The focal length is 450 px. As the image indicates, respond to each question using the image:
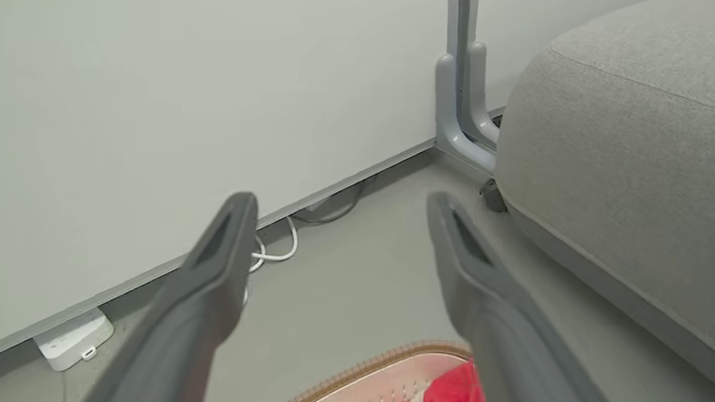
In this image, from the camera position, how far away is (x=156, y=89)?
53.9 centimetres

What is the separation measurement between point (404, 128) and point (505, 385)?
763mm

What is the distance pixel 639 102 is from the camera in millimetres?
435

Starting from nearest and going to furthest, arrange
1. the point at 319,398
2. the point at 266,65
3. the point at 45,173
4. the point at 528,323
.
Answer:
the point at 528,323
the point at 319,398
the point at 45,173
the point at 266,65

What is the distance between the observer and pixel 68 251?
582 mm

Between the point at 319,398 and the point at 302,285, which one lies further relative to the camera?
the point at 302,285

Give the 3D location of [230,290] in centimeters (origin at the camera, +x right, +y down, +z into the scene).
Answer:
(-2.5, 1.7, 8.7)

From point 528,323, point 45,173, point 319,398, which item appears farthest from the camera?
point 45,173

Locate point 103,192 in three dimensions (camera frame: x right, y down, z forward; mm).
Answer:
(-330, -11, 567)

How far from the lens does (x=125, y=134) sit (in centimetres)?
54.6

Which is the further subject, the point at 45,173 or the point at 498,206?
the point at 498,206

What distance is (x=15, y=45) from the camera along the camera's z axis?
43.9 centimetres

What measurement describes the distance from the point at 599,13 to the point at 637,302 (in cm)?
70.8

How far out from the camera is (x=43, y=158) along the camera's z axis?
0.51 m

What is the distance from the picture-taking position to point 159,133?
22.40 inches

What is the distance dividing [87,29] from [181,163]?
7.92 inches

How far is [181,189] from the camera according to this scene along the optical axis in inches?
24.64

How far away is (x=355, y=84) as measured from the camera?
2.284ft

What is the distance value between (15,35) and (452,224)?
0.53 metres

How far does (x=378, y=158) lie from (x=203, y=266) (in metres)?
0.73

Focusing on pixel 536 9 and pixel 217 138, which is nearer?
pixel 217 138

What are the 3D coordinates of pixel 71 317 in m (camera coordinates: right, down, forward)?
(-0.412, 0.168, 0.635)

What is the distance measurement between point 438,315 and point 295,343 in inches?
8.20
